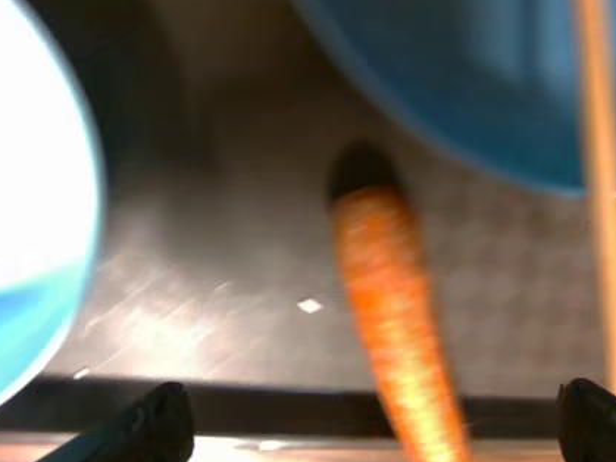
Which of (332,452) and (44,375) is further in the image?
(332,452)

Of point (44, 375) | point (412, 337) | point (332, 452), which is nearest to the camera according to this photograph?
point (412, 337)

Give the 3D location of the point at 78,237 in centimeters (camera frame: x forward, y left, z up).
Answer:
(15.1, 6.7, -0.2)

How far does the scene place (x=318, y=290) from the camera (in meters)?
0.17

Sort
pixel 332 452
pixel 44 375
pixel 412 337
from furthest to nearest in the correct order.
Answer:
1. pixel 332 452
2. pixel 44 375
3. pixel 412 337

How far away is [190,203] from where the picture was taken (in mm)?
158

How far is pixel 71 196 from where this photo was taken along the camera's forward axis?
0.491ft

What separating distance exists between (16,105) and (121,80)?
1.11 inches

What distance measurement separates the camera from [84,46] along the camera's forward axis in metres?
0.15

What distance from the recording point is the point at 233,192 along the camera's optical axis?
0.522 ft

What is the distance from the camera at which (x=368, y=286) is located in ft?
0.47

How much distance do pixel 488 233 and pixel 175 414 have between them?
0.417 feet

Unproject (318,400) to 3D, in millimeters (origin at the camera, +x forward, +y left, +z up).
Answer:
(177, -4, -63)

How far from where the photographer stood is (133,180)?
6.10 inches

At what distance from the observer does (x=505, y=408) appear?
18.8 cm

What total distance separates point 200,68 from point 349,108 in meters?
0.05

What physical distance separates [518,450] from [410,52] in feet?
0.56

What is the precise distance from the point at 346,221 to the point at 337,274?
0.03m

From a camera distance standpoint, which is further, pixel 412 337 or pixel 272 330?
pixel 272 330

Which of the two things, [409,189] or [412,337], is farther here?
[409,189]

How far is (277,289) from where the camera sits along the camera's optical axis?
0.17 meters

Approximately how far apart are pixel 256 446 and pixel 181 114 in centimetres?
11.5

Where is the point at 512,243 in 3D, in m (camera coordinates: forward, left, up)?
(0.176, -0.079, -0.005)
